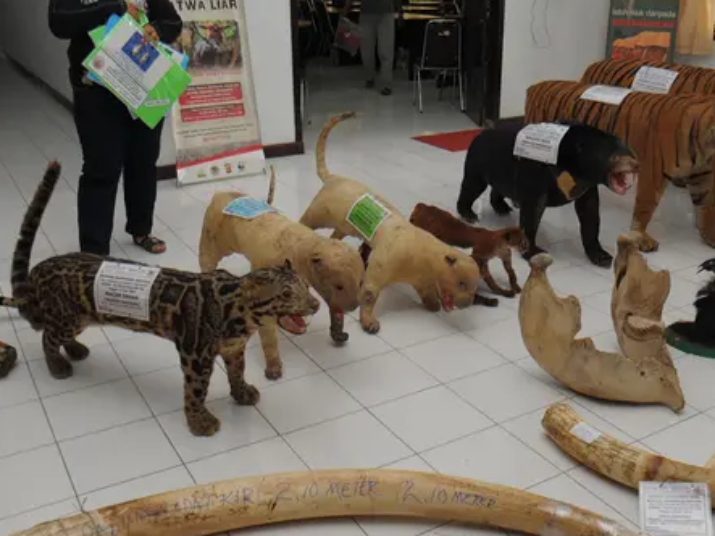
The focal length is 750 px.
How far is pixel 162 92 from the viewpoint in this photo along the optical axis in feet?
11.6

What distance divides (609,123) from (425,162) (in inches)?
73.6

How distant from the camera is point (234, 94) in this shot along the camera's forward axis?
5.37m

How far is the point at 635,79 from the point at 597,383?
2.68m

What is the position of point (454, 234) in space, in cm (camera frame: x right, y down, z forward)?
(44, -15, 333)

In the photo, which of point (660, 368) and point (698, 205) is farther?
point (698, 205)

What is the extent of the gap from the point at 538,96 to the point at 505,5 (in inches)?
91.1

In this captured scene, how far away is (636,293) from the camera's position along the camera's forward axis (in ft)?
8.21

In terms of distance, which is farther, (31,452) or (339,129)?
(339,129)

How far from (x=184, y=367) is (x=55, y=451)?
1.56ft

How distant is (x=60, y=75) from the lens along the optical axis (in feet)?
25.6

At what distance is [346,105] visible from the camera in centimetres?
777

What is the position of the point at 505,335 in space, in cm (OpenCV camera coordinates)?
(62, 28, 307)

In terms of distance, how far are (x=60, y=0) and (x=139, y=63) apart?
416 millimetres

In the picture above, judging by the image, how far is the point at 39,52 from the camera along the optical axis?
886cm

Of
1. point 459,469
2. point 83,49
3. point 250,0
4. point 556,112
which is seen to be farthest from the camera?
point 250,0

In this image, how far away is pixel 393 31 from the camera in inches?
333

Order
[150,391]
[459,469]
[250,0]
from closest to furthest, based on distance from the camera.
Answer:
[459,469] < [150,391] < [250,0]

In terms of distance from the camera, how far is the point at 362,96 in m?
8.29

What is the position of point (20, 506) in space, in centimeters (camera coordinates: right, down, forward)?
(-92, 65, 215)

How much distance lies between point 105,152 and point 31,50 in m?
6.76

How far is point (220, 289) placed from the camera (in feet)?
7.51

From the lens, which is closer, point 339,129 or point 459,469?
point 459,469
